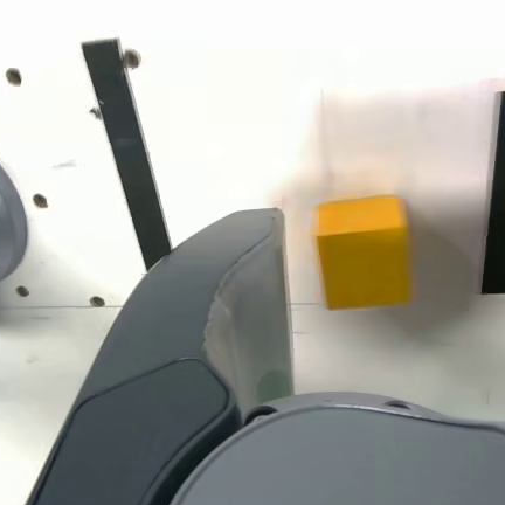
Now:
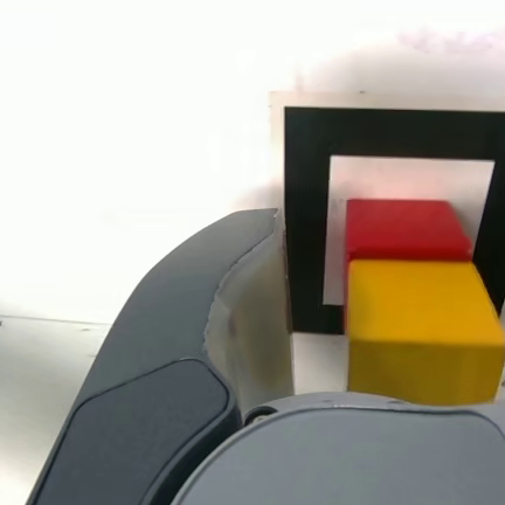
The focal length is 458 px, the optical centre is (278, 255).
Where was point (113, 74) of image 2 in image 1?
[353, 79]
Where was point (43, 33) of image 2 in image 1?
[297, 51]
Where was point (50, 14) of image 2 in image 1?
[306, 36]
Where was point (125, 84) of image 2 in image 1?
[362, 86]
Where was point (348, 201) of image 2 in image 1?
out of view
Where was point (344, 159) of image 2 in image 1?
out of view
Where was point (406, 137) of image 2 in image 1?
out of view
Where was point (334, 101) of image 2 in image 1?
out of view
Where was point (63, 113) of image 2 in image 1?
[304, 116]
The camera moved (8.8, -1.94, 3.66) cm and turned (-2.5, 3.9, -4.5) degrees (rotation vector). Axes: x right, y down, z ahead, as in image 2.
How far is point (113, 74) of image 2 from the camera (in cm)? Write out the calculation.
Match in image 1: (353, 79)
Lens distortion: small
Corrected for the turn = (353, 79) rotated by (2.5, -3.9, 4.5) degrees = (337, 63)
Shift in x = 337 - 113 = 224 px
Pixels from centre = 337 - 278 = 59 px
Depth = (focal length * move right - pixels from centre * move ahead) / shift = (458 * 8.8 - 59 * 3.66) / 224 = (4030.4 - 215.94) / 224 = 3814.46 / 224 = 17.0 cm
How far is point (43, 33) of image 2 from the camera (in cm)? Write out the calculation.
Match in image 1: (297, 51)
Lens distortion: small
Corrected for the turn = (297, 51) rotated by (2.5, -3.9, 4.5) degrees = (283, 28)
Shift in x = 283 - 43 = 240 px
Pixels from centre = 283 - 278 = 5 px
Depth = (focal length * move right - pixels from centre * move ahead) / shift = (458 * 8.8 - 5 * 3.66) / 240 = (4030.4 - 18.3) / 240 = 4012.1 / 240 = 16.7 cm
